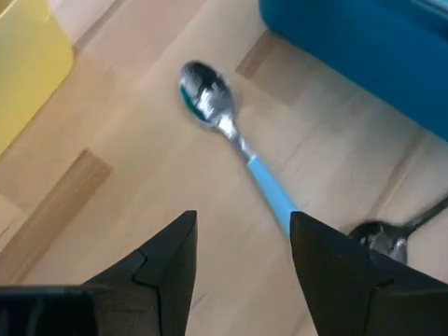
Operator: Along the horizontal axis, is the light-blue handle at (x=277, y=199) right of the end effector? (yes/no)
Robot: yes
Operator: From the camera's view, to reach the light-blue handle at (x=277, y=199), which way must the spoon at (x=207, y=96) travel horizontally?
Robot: right
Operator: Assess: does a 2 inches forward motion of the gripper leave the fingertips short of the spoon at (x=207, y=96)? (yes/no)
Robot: yes
